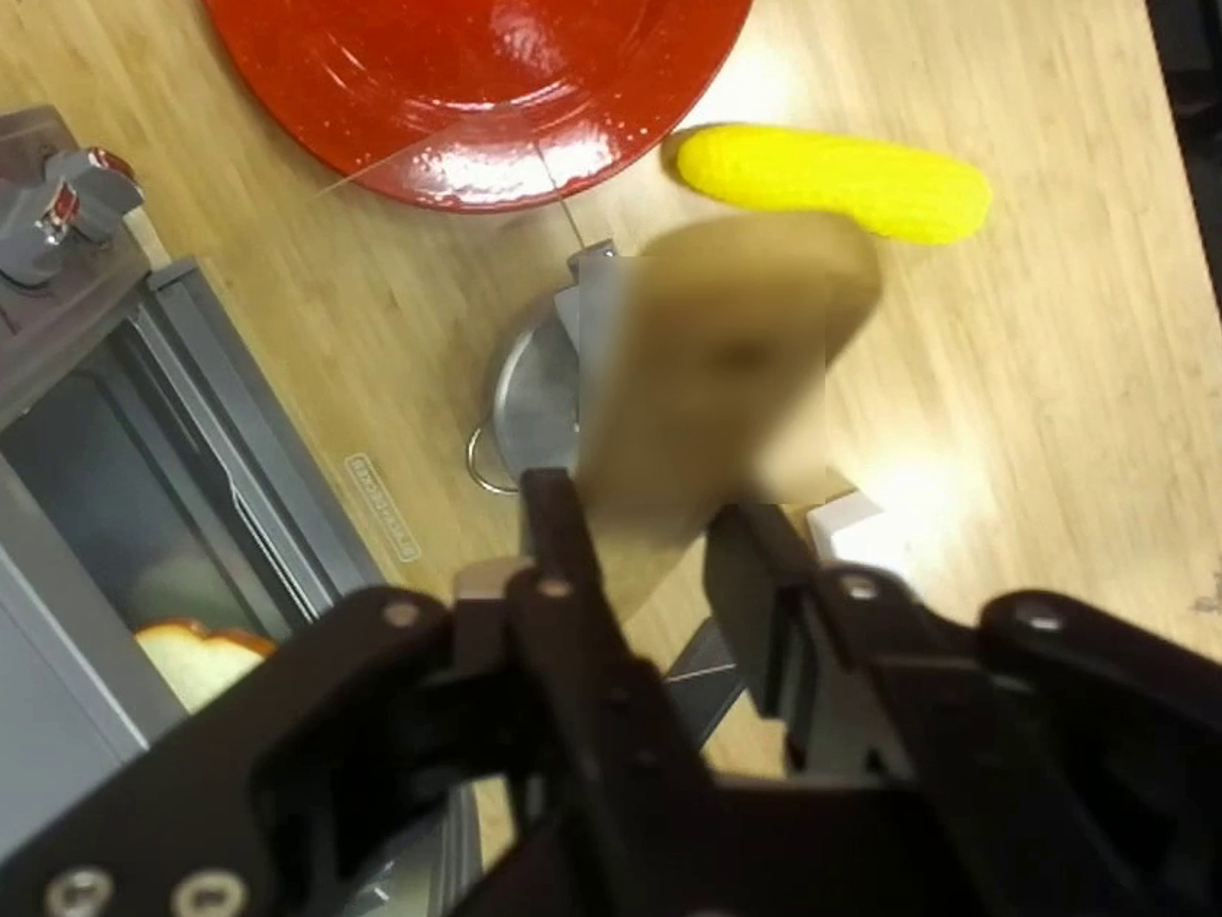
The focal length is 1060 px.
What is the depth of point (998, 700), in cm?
9.8
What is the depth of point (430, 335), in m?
0.552
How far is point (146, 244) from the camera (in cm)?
45.6
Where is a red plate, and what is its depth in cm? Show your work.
Location: (490, 26)
Endpoints: (228, 49), (729, 49)
Size in the image = 729 - 228 = 501 px
Real size ≈ 23.1 cm
Distance from the camera = focal length * real size / size in the image = 1060 * 23.1 / 501 = 48.9 cm
